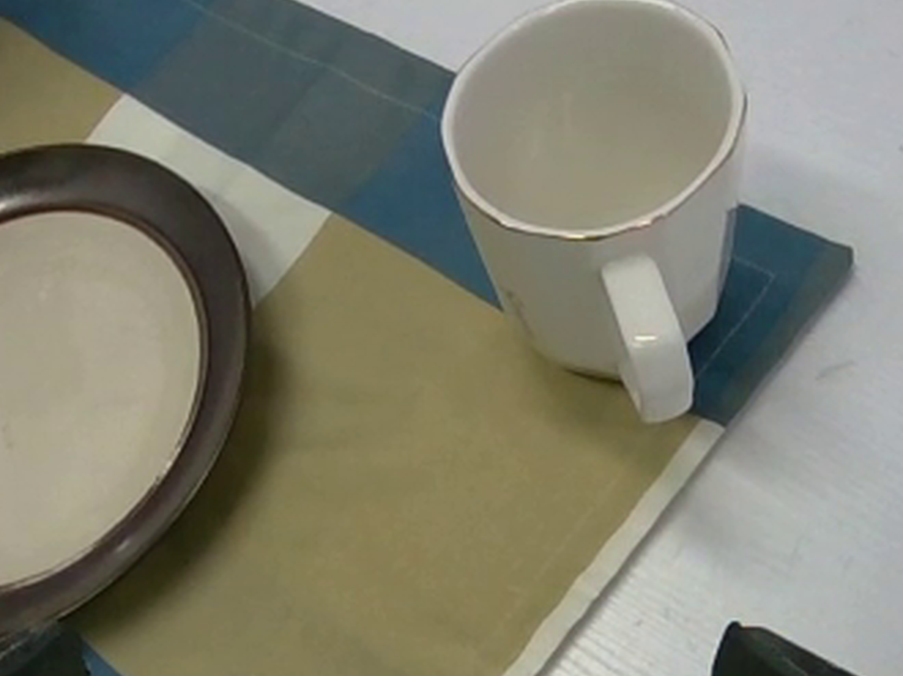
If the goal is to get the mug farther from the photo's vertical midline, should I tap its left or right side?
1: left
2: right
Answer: 1
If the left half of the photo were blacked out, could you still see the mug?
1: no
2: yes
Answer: 2
